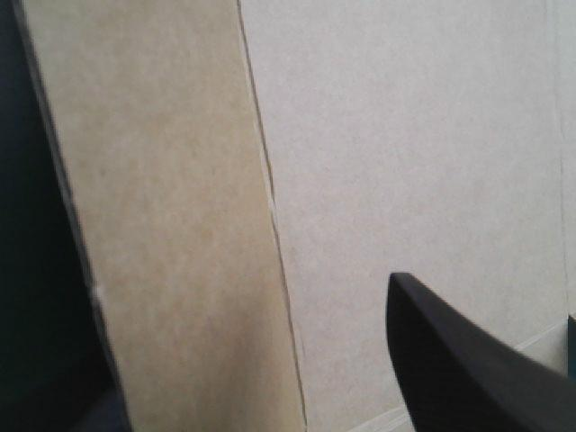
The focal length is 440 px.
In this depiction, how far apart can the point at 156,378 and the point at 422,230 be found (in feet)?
0.498

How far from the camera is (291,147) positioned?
0.561 ft

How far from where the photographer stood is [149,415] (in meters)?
0.082

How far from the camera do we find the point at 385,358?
0.202 m

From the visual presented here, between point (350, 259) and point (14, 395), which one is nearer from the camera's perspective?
point (14, 395)

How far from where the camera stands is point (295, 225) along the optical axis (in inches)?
6.88

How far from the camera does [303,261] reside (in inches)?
7.01

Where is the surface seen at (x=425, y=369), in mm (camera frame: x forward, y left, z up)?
(93, -29, -36)

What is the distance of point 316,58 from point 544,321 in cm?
20.1

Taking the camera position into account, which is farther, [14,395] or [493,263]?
[493,263]

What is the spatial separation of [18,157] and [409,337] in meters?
0.115

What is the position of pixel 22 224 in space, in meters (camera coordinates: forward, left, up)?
(0.130, 0.075, -0.009)

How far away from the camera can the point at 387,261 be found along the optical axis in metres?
0.197

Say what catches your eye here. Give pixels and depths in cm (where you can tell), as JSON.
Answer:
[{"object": "base panel", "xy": [414, 135], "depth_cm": 19.8}, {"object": "raised wall", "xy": [163, 226]}]

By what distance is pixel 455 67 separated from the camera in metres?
0.206

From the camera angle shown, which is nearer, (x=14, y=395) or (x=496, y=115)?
(x=14, y=395)

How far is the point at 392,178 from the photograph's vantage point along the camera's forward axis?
0.195 metres

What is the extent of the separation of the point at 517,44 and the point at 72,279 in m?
0.224
